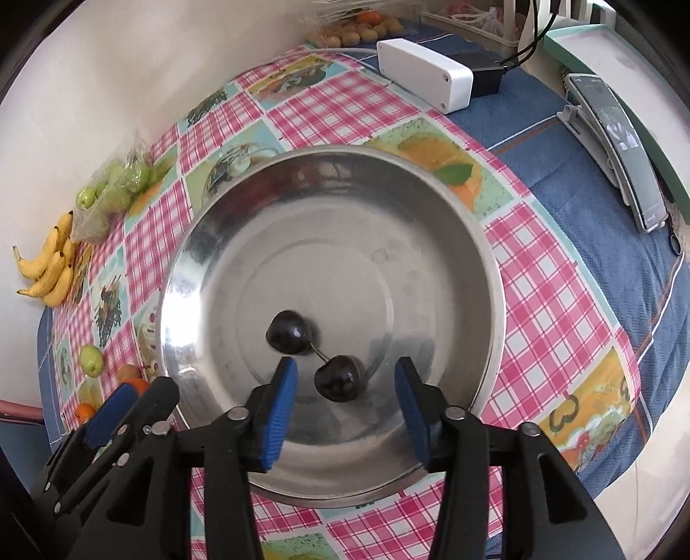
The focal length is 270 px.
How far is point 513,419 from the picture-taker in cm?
12.5

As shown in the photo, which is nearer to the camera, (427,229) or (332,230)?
(427,229)

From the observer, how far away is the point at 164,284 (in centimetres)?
17.4

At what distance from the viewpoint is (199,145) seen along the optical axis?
0.26 metres

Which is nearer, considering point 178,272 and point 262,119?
point 178,272

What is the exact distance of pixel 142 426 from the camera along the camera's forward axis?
8.4cm

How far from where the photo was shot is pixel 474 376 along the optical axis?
11.6cm

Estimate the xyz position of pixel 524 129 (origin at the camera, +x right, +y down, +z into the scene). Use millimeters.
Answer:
(170, -158, 168)

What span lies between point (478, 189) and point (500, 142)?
66 millimetres

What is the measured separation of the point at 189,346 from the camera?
18.0 cm

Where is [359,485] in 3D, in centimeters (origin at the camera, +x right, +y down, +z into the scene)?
(0.8, 10.2, 11.5)

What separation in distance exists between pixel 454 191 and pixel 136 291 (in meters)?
0.33

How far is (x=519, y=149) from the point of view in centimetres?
16.4

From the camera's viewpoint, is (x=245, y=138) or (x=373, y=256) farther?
(x=245, y=138)

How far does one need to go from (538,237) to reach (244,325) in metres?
0.22

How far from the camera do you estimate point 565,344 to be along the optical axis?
126 mm

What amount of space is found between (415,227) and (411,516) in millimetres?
191

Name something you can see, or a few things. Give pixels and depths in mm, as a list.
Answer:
- steel bowl (492, 275): 120 mm
